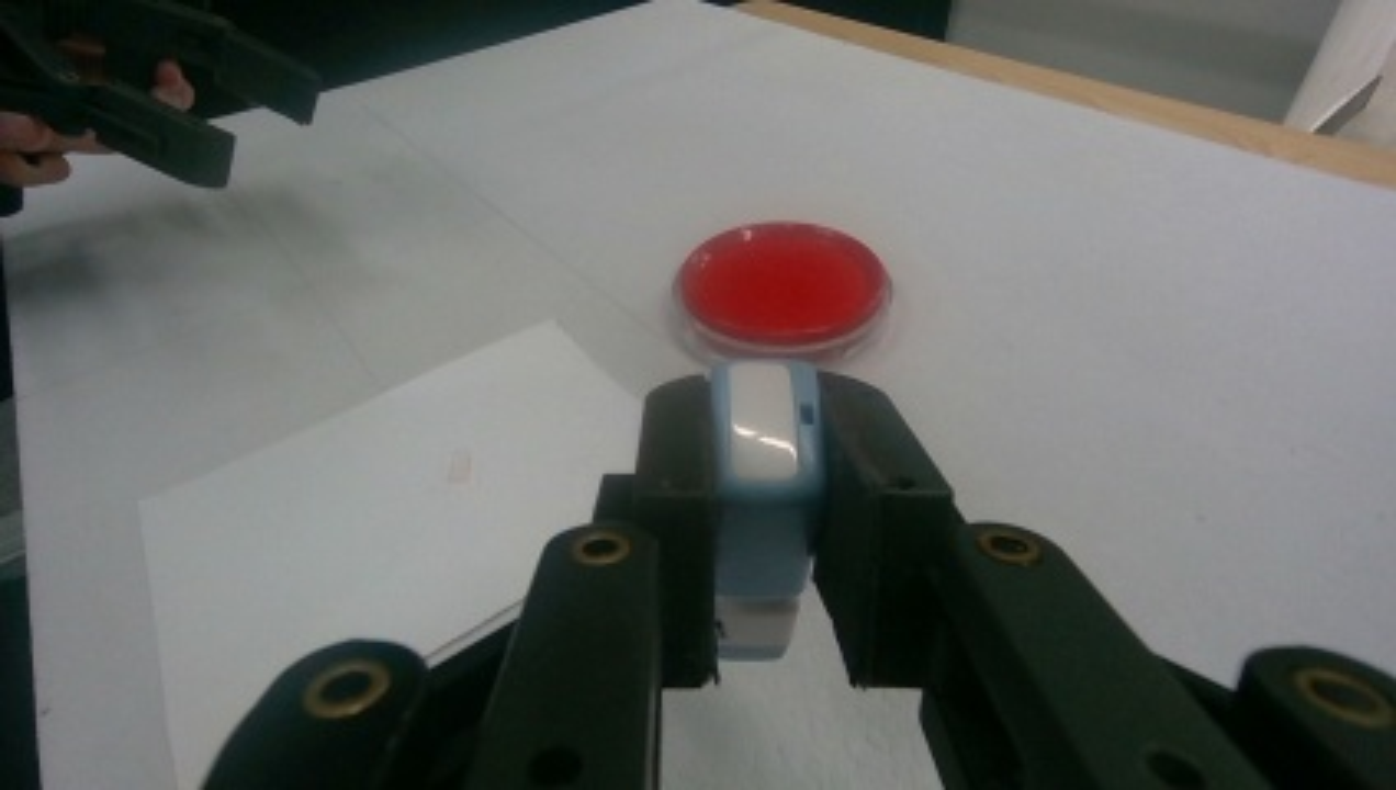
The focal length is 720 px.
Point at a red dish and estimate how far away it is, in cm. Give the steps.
Position in the image: (785, 288)
Edge pixels: (676, 286), (890, 294)
Apparent size = sqrt((890 - 676)**2 + (294 - 286)**2) = 214 px
Physical size ~ 7.7 cm
Distance from the camera = focal length * physical size / apparent size = 720 * 7.7 / 214 = 25.9 cm
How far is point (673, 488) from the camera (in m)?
0.074
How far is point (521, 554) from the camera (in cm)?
19.9
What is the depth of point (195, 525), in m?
0.214
